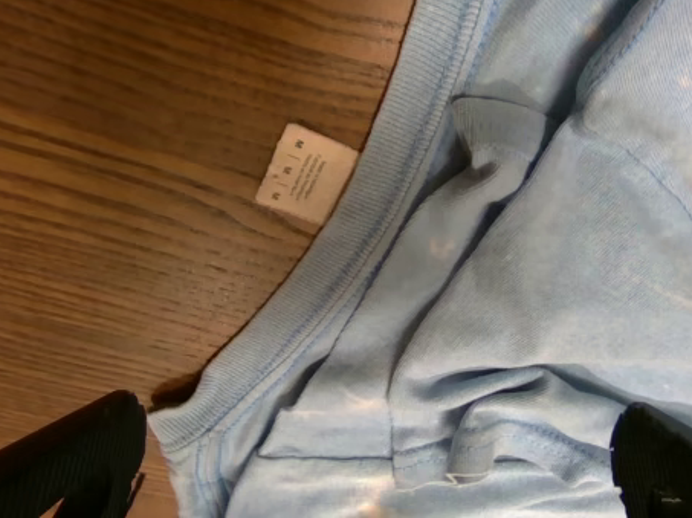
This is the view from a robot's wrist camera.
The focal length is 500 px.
How wide does the hand have to open to take the white label @ column 310, row 167? -> Approximately 23 mm.
i need the depth for the white label @ column 310, row 167 -> 147 mm or so.
